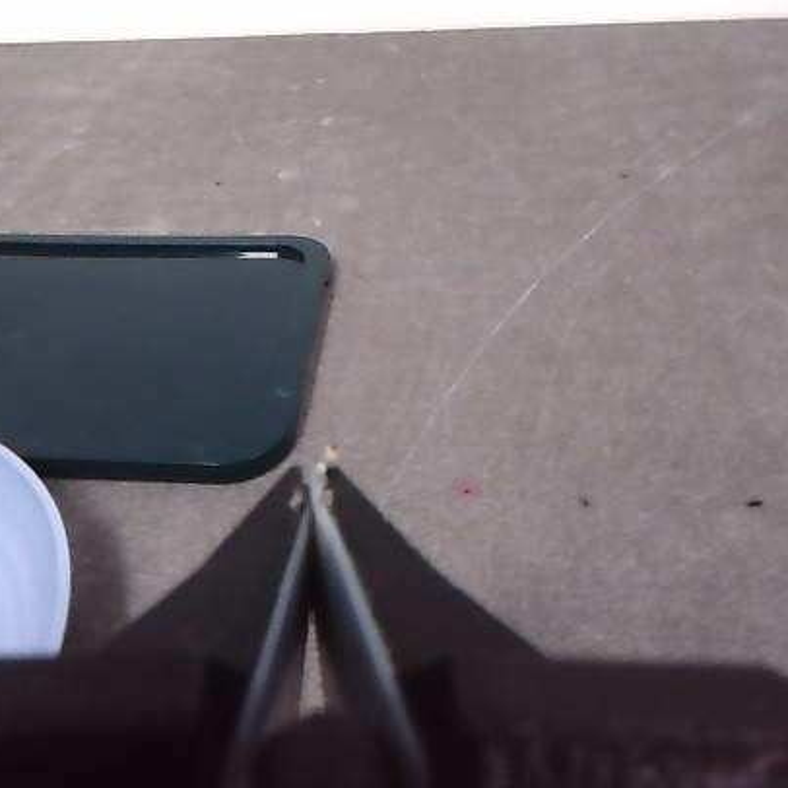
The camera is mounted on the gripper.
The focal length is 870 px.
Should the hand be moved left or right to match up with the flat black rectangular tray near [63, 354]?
For the flat black rectangular tray near [63, 354], it's left.
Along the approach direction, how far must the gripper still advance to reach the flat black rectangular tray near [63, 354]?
Approx. 23.0 centimetres.
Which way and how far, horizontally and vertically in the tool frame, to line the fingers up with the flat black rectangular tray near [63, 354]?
The alignment correction needed for the flat black rectangular tray near [63, 354] in the gripper's frame is 10.4 centimetres to the left and 7.3 centimetres down.
